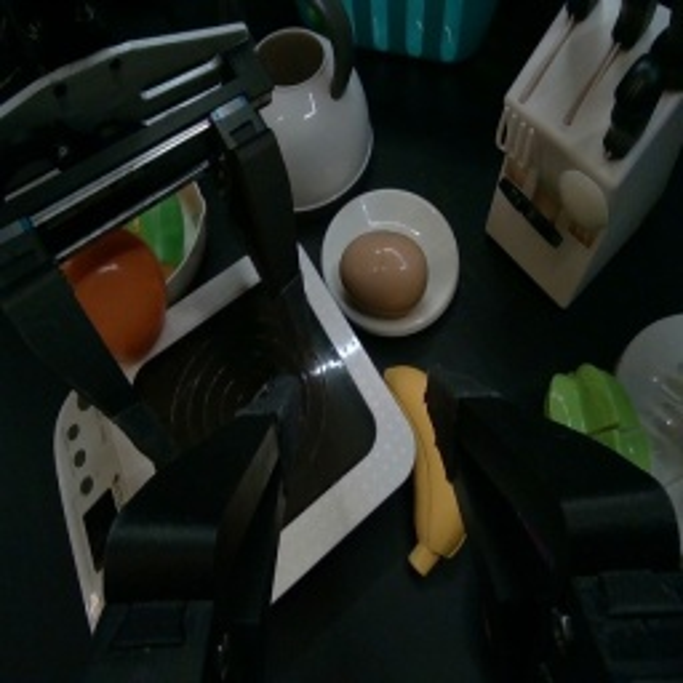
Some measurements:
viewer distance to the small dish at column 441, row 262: 27.4 centimeters.
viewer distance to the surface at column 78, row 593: 21.9 centimeters.
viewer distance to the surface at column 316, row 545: 20.1 centimeters.
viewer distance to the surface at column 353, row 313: 26.3 centimeters.
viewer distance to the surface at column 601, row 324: 26.0 centimeters.
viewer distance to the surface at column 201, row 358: 24.1 centimeters.
